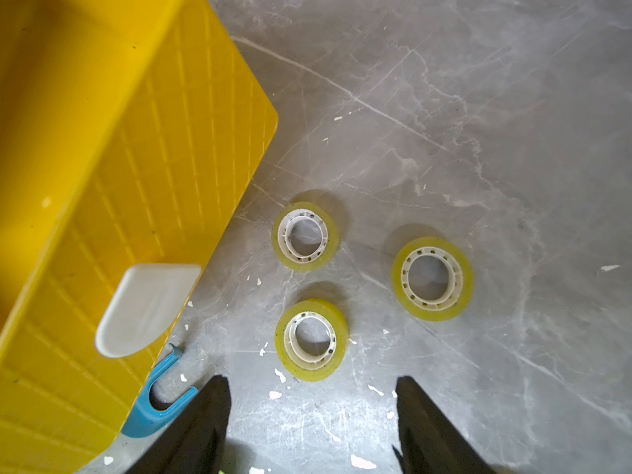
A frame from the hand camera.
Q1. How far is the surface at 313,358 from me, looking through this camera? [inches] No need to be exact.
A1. Around 7in.

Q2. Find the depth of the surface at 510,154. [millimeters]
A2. Around 175mm.

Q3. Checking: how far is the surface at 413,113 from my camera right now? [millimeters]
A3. Around 192mm.

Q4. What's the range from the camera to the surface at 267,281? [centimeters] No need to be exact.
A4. Around 20cm.

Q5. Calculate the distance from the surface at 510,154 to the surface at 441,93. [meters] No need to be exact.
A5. Around 0.06m.

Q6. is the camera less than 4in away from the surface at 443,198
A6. No.

